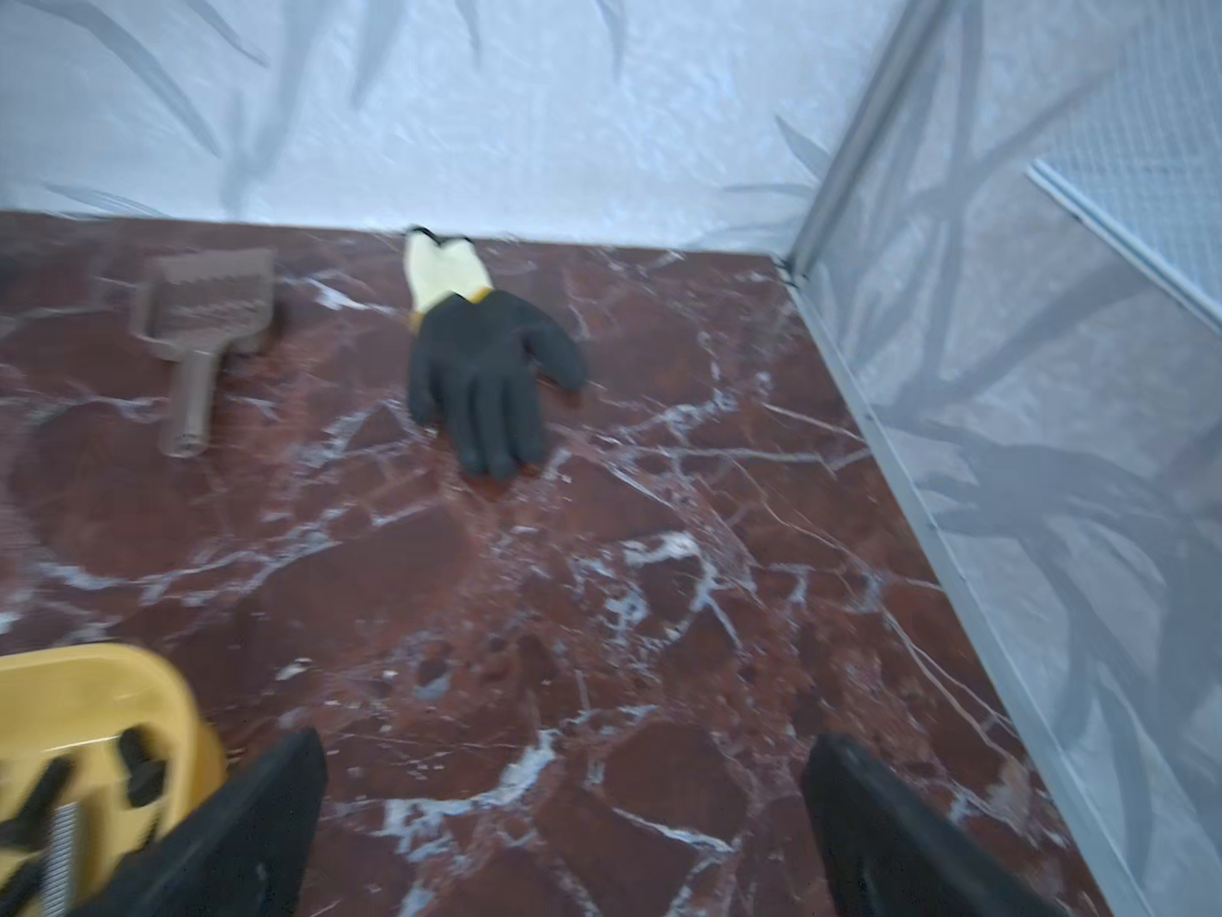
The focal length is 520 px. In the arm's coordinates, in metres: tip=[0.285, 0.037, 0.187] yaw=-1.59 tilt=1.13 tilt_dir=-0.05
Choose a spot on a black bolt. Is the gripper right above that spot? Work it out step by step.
Black bolt: at (20, 832)
Spot straight below the gripper: (527, 843)
Gap right in the picture ≈ -0.211 m
Gap up in the picture ≈ -0.002 m
Picture right, in the arm's axes = (cos(yaw), sin(yaw)) = (cos(-1.59), sin(-1.59)) = (-0.019, -1.000)
Picture up, in the arm's axes = (-sin(yaw), cos(yaw)) = (1.000, -0.019)
Move = gap right · picture right + gap up · picture up = -0.211 · (-0.019, -1.000) + (-0.002) · (1.000, -0.019) = (0.002, 0.211) m
Target = tip + move = (0.285, 0.037) + (0.002, 0.211) = (0.287, 0.248) m
Length of the move = √(0.002² + 0.211²) = 0.211 m
Lined up (within 0.02 m)? 0.211 ≥ 0.02, so no
